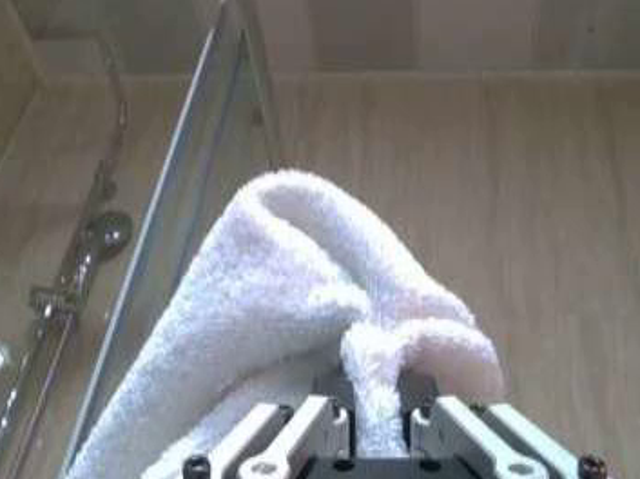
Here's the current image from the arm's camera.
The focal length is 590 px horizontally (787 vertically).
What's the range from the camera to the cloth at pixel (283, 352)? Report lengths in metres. 0.24 metres
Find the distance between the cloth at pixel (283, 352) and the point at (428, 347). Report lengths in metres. 0.06 metres
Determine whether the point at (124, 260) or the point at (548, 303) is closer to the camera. the point at (548, 303)
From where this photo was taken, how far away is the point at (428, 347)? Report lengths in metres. 0.23 metres
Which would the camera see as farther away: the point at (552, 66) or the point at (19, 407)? the point at (552, 66)
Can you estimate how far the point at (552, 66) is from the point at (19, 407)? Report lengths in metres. 1.43 metres
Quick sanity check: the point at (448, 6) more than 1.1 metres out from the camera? yes
